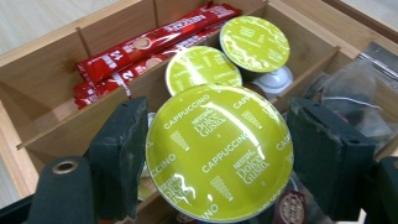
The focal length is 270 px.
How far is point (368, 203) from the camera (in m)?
0.067
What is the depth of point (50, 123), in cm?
23.5
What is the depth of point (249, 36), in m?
0.201
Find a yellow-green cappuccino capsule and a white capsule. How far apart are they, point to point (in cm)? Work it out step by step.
Yellow-green cappuccino capsule: pixel (219, 153), depth ≈ 8.5 cm
White capsule: pixel (274, 80), depth ≈ 22.1 cm
Difference across the image ≈ 6.7 cm
Depth difference = 22.1 − 8.5 = 13.6 cm
Straight-line distance = √(difference across the image² + depth difference²) = √(6.7² + 13.6²) = 15.2 cm
